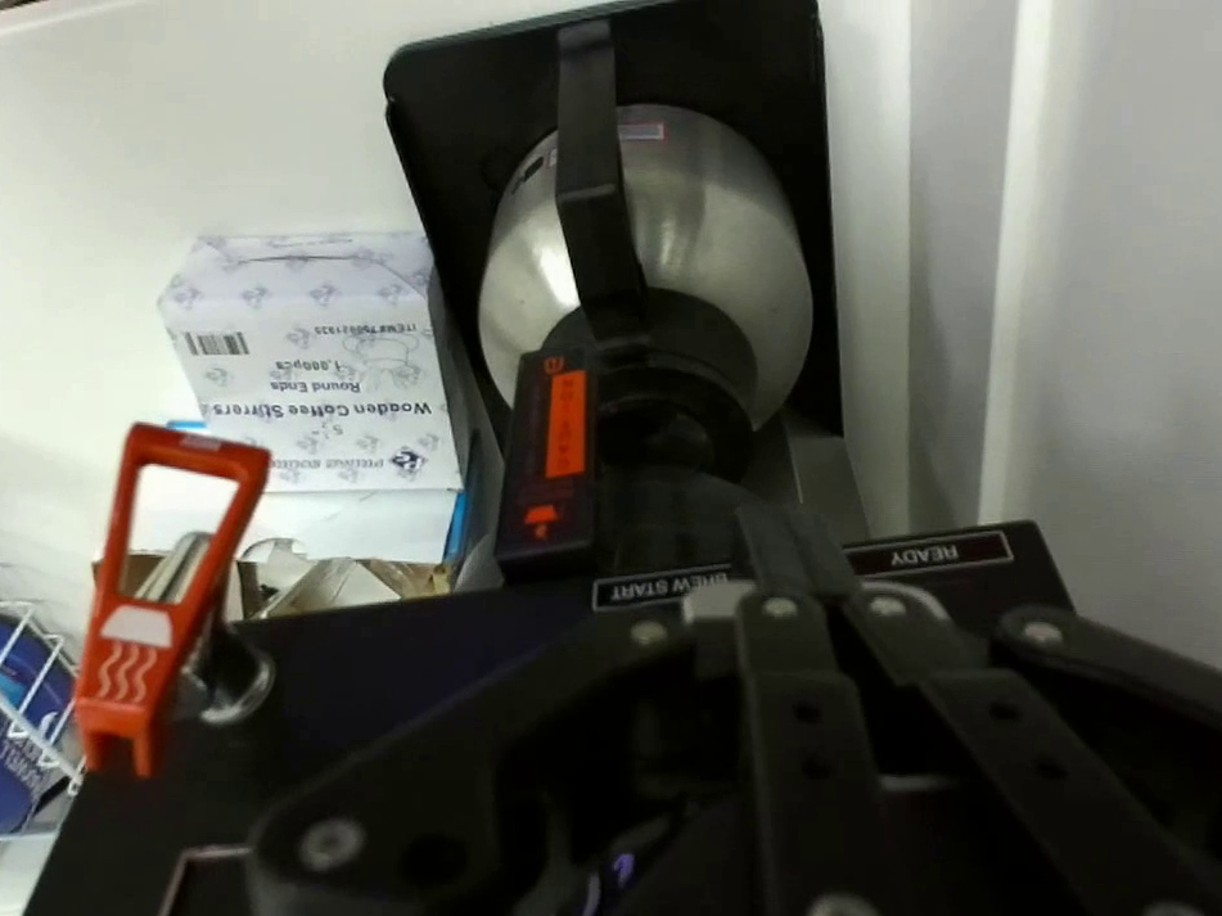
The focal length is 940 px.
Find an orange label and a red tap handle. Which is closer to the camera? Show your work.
Orange label: at (566, 428), depth: about 25.2 cm
Red tap handle: at (143, 631), depth: about 17.3 cm
Compare the depths: 17.3 < 25.2
Closer to the camera: red tap handle
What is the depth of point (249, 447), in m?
0.190
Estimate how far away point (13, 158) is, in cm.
50.9
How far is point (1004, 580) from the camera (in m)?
0.199
